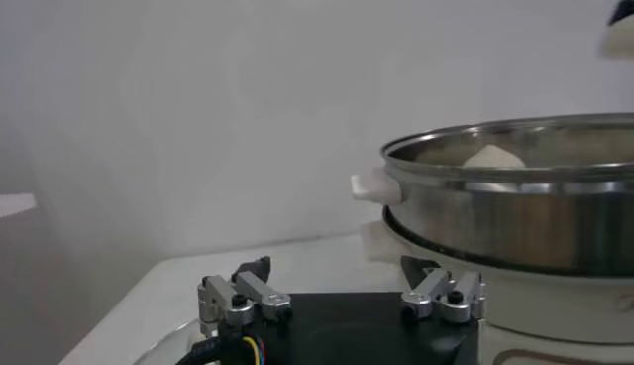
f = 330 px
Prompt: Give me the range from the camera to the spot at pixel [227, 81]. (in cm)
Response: 62 cm

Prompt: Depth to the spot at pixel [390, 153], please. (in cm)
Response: 37 cm

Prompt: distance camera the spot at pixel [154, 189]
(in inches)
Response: 26 in

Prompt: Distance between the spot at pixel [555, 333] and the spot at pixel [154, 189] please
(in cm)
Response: 67 cm

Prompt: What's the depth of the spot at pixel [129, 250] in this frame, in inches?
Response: 27 in

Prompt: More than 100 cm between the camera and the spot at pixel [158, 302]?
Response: nope

